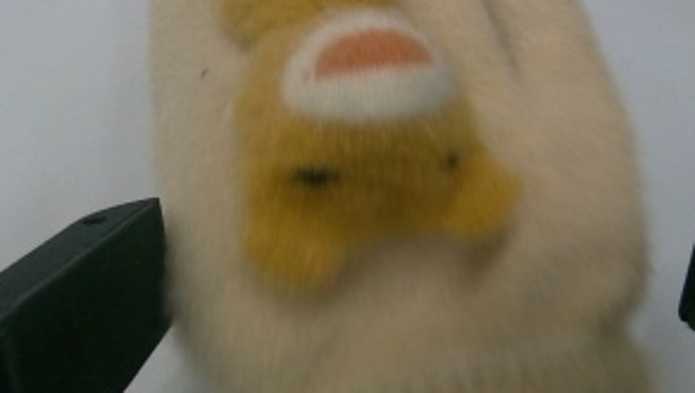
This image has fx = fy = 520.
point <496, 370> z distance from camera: 8.5 cm
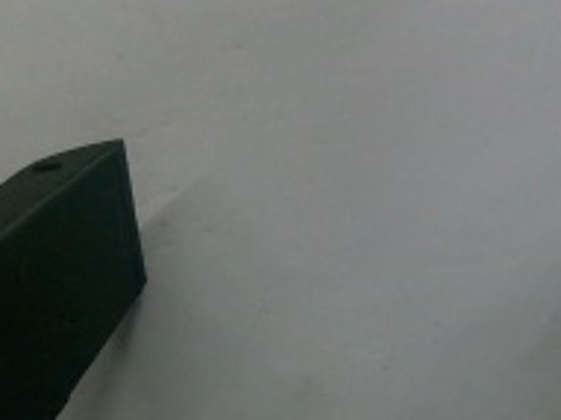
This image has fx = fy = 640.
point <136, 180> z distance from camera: 11.0 cm
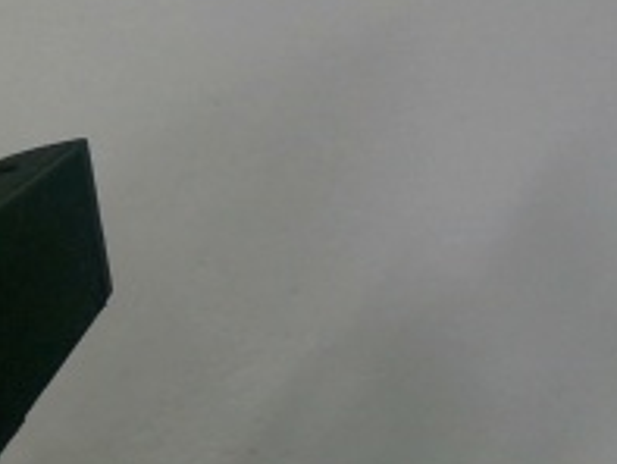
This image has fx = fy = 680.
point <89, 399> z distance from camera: 15.5 cm
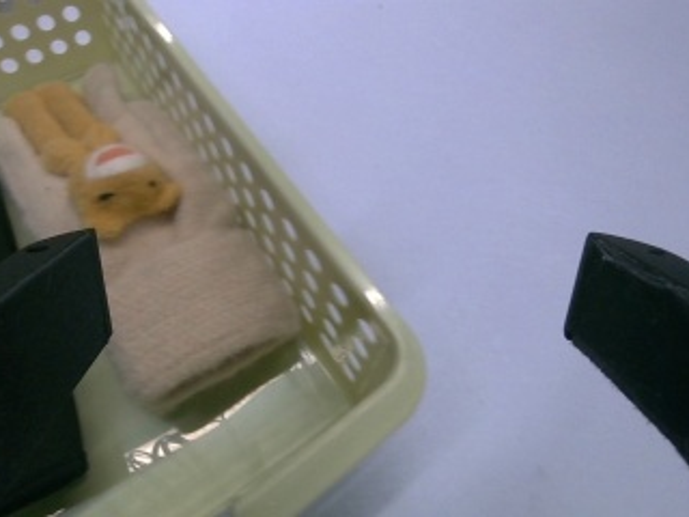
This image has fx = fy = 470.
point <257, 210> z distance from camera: 18.3 cm
